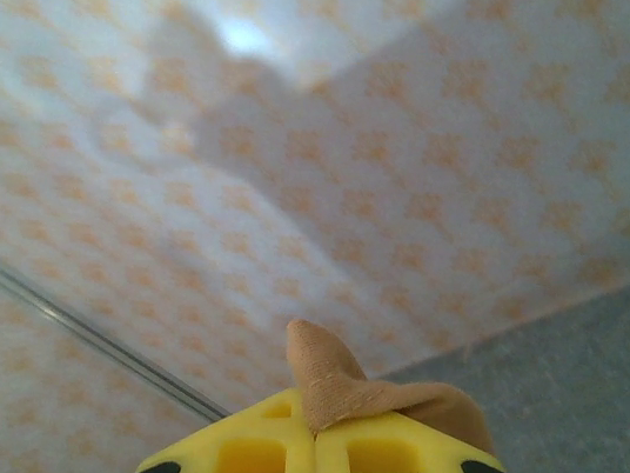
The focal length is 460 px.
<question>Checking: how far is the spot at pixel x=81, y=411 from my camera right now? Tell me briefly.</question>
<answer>Estimated at 88.6 centimeters.</answer>
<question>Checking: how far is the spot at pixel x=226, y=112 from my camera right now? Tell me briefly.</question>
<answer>Estimated at 62.0 centimeters.</answer>
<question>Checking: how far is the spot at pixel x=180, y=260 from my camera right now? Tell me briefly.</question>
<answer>Estimated at 80.9 centimeters.</answer>
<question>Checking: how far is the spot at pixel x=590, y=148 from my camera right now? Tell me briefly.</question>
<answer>Estimated at 57.5 centimeters.</answer>
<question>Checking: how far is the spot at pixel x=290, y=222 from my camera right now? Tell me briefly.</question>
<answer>Estimated at 72.1 centimeters.</answer>
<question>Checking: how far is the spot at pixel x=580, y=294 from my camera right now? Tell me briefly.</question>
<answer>Estimated at 71.1 centimeters.</answer>
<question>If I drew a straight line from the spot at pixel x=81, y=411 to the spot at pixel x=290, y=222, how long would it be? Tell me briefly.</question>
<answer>approx 57.3 centimeters</answer>
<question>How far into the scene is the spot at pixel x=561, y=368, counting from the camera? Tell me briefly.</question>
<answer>Depth: 66.1 centimeters.</answer>
